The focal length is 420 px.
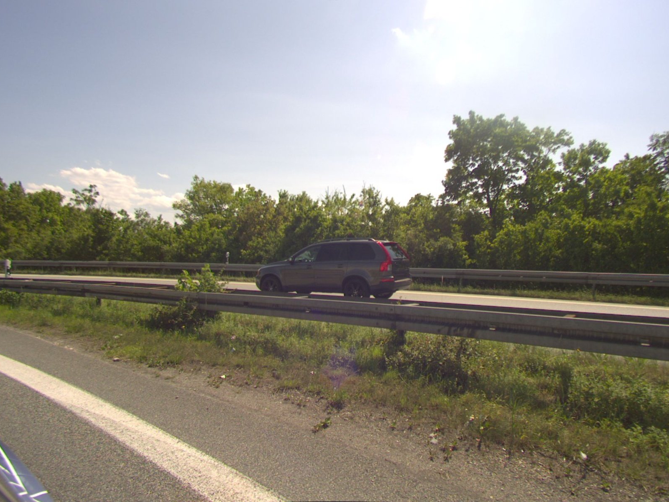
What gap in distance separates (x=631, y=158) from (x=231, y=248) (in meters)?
20.6

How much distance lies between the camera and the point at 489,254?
57.9 feet

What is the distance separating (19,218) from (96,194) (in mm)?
7016

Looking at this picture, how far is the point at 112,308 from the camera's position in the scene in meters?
9.65

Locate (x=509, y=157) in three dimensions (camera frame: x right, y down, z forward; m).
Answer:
(9.42, -4.92, 22.37)

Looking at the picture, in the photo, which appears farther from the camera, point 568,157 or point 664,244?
point 568,157

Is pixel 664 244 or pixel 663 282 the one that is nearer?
pixel 663 282

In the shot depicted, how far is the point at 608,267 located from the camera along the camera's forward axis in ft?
44.1

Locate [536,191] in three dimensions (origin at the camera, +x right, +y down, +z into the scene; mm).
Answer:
(10187, -2922, 20962)

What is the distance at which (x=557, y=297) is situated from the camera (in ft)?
40.4

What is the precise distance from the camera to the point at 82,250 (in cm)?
2750

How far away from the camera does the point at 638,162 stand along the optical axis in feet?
61.2

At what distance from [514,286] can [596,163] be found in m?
6.76

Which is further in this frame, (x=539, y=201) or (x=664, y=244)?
(x=539, y=201)

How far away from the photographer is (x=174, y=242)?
27.2 metres

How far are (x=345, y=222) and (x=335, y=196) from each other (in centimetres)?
479

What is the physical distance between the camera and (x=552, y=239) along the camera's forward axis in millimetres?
15205

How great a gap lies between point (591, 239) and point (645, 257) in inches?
62.8

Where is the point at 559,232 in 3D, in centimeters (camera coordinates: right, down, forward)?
(822, -66, 1521)

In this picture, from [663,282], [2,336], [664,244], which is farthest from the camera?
[664,244]

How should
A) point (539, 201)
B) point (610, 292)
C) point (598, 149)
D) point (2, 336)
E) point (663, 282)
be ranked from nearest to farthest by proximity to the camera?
point (2, 336)
point (663, 282)
point (610, 292)
point (598, 149)
point (539, 201)

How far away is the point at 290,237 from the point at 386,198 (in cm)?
517

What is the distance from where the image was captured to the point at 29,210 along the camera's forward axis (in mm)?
36590
